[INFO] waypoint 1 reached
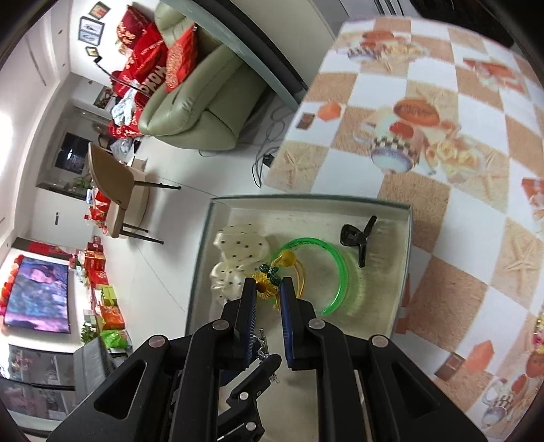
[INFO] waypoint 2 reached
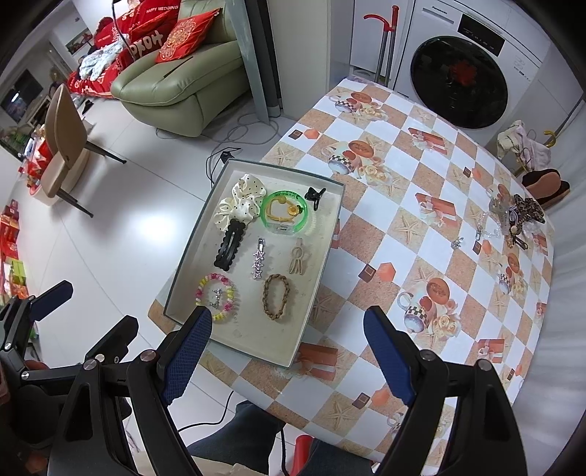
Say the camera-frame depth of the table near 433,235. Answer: 33.9 cm.
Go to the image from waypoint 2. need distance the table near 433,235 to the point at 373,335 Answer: 32.7 cm.
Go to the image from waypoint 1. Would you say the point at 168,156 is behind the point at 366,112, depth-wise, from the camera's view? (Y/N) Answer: Y.
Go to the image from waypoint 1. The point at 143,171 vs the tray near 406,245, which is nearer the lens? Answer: The tray near 406,245.
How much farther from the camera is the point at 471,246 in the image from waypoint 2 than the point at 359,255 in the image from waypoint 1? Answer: 16.8 cm.
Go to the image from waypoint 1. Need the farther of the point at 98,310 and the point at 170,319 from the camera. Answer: The point at 98,310.
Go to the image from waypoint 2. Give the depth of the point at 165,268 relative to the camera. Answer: 96.8 cm.
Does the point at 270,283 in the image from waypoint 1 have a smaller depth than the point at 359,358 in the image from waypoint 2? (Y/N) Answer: Y.
